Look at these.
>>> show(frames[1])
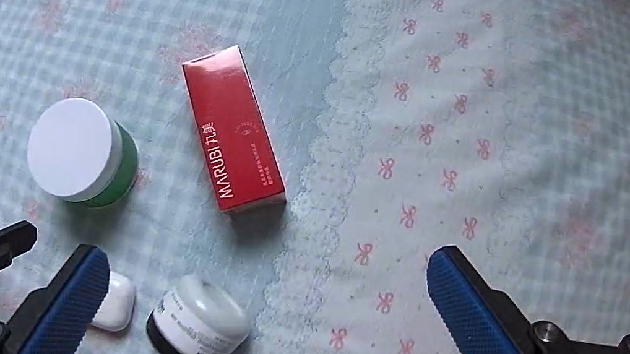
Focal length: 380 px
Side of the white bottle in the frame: left.
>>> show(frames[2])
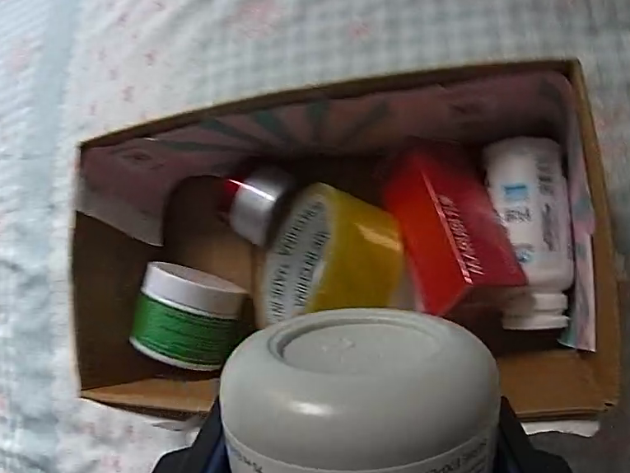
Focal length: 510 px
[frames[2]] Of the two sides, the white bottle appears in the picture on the right.
